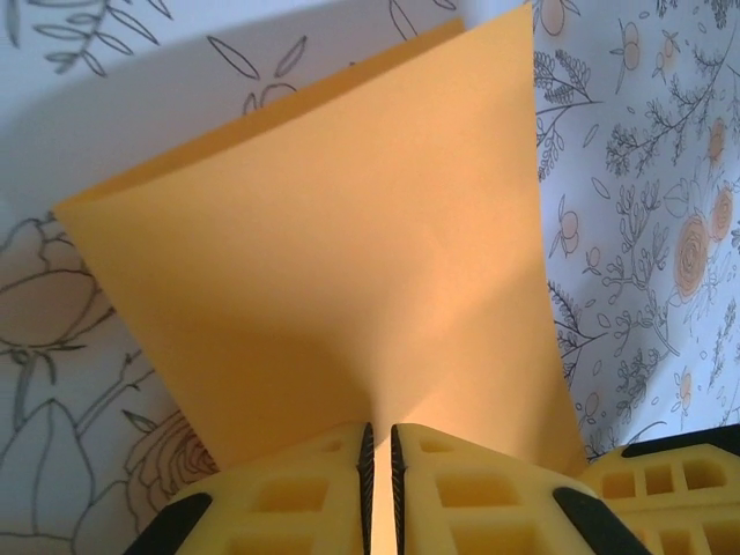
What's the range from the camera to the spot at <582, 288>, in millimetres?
151 millimetres

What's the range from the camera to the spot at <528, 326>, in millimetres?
125 millimetres

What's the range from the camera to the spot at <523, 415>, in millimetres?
129 millimetres

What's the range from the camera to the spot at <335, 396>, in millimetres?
86 millimetres

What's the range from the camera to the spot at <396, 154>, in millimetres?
85 millimetres

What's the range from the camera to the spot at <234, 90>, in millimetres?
75 millimetres

